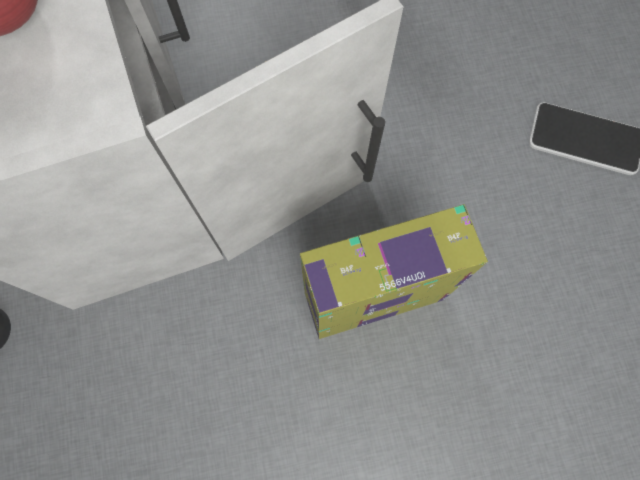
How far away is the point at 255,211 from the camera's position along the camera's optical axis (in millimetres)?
630

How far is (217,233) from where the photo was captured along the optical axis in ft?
2.04

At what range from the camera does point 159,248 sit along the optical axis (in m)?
0.62

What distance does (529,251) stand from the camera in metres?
0.73

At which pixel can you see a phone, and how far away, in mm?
(586, 138), 771 mm

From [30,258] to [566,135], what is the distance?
0.67 metres

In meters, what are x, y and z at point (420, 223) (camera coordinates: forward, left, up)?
(0.537, -0.094, 0.015)

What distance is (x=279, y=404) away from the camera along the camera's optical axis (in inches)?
26.83

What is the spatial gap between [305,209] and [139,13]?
28.9 centimetres

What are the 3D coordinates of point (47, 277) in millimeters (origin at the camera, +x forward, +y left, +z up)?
(584, 278, -38)

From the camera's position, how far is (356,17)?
1.407 feet

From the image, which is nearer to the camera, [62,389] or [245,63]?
[62,389]

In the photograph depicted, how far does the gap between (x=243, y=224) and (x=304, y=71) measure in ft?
0.82

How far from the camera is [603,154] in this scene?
2.509 ft

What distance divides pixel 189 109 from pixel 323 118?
15.2 centimetres

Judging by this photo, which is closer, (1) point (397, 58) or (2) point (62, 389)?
(2) point (62, 389)

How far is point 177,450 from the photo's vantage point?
66.7 centimetres

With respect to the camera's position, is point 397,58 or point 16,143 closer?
point 16,143
